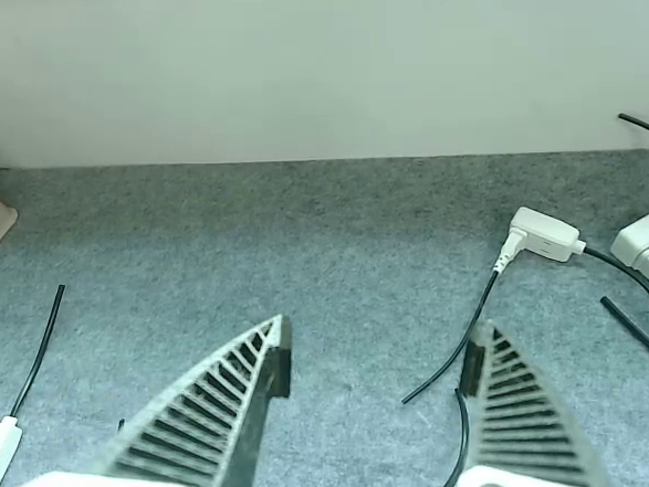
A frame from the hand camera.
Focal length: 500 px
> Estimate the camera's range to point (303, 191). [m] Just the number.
0.513
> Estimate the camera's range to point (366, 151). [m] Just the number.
0.508
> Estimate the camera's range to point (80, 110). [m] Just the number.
0.544
